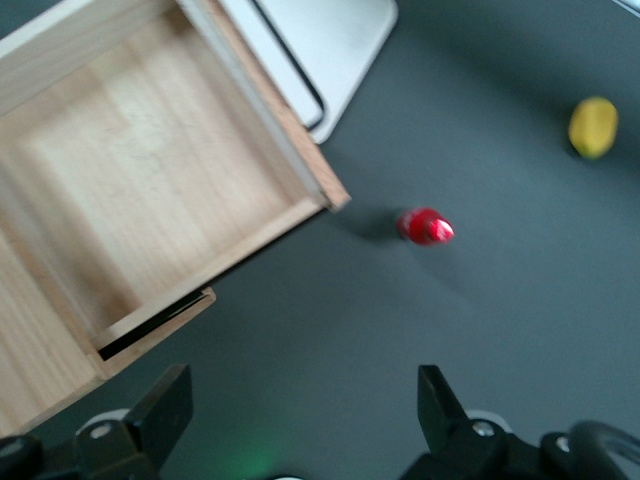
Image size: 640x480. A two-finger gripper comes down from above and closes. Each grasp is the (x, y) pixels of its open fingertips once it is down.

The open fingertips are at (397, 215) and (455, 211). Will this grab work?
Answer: No

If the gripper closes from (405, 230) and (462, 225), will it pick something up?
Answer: Yes

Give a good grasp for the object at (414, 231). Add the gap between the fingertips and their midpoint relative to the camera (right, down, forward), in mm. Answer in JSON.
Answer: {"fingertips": [[415, 255], [444, 202]], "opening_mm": 75, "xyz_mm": [129, -14, 475]}

